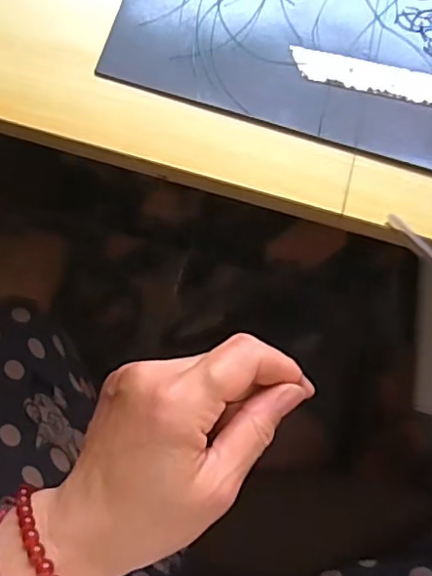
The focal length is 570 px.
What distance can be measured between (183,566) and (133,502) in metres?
0.339

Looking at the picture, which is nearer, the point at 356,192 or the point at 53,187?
the point at 356,192

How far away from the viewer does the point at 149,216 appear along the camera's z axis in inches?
42.59

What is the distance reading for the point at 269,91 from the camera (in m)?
0.289

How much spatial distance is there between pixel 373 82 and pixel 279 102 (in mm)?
51

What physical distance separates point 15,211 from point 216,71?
33.57 inches

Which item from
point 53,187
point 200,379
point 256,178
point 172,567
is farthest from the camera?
point 53,187

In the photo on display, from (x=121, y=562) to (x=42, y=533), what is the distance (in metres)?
0.039

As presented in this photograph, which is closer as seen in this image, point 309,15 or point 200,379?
point 200,379

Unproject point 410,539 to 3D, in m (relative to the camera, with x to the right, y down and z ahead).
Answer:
(0.183, 0.239, 0.595)

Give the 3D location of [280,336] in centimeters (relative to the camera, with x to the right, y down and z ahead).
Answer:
(12.0, 9.0, 113.0)

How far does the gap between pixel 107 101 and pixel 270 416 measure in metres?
0.172

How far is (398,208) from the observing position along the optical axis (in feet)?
0.929

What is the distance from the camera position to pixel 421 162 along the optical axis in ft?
0.953

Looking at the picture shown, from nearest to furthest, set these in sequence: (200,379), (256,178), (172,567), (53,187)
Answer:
(200,379) < (256,178) < (172,567) < (53,187)

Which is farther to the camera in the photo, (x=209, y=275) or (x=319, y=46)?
(x=209, y=275)

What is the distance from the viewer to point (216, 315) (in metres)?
1.088

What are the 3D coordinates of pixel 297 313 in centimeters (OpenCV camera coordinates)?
(15.2, 4.6, 112.0)

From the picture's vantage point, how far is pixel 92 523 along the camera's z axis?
0.258m

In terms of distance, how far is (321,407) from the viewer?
1.120 metres

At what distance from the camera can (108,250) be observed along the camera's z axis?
106.4cm

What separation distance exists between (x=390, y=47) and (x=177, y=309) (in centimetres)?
77.8

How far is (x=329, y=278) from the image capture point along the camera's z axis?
1090 millimetres
